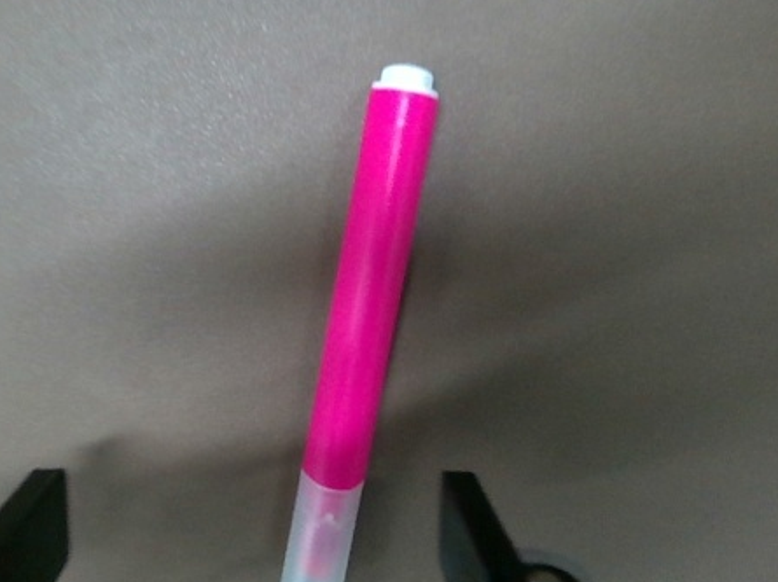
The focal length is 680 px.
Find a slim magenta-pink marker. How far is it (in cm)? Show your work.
Position in the image: (402, 103)
Edges: (326, 340), (388, 351)
Apparent size = sqrt((388 - 326)^2 + (351 - 340)^2) = 63 px
True size ≈ 1.3 cm
Depth = focal length * true size / apparent size = 680 * 1.3 / 63 = 14.0 cm
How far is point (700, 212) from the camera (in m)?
0.149
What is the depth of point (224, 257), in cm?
15.3
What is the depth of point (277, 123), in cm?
14.9
